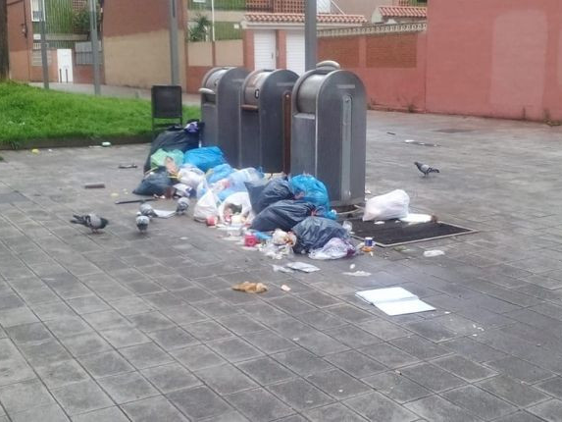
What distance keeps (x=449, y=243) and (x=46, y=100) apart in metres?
11.6

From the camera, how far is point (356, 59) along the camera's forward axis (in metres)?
24.3

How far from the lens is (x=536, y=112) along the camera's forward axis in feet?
58.5

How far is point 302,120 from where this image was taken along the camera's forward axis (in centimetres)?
784

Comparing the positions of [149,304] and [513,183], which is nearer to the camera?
[149,304]

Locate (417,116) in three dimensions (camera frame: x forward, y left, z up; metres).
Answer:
(20.57, -3.62, 2.51)

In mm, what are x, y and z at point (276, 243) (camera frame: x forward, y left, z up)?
(6544, 40, -276)

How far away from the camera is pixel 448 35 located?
2035 cm

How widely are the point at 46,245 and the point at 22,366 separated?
2706 millimetres

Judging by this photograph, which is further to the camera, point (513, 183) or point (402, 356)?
point (513, 183)

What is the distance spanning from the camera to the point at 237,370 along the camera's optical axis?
4.10m

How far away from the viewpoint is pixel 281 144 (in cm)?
925

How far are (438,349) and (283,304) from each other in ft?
3.94

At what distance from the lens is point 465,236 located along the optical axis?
6.95m

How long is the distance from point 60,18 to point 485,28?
3748cm

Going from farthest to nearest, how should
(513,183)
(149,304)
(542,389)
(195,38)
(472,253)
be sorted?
(195,38) > (513,183) > (472,253) > (149,304) > (542,389)

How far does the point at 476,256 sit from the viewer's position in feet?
20.6

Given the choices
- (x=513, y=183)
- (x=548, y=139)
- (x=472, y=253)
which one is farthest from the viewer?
(x=548, y=139)

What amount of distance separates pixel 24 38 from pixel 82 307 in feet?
167

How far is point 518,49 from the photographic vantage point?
18158 millimetres

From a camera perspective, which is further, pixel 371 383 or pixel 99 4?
pixel 99 4

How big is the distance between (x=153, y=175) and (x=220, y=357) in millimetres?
5223

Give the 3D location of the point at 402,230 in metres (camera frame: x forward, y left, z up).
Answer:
(7.17, -1.13, -0.18)
